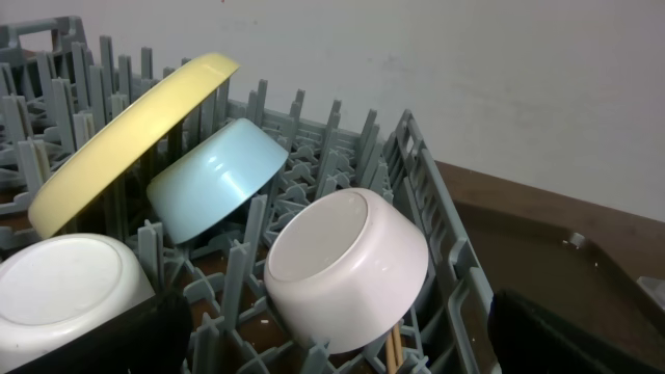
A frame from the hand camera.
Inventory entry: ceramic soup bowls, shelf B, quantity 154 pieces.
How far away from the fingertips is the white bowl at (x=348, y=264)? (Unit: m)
0.097
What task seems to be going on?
Loading or unloading a dish rack
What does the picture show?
Upside-down and tilted bowls in white, pale blue and yellow sit in a grey plastic dish rack, with dark gripper fingers at the bottom edge.
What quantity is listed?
154 pieces
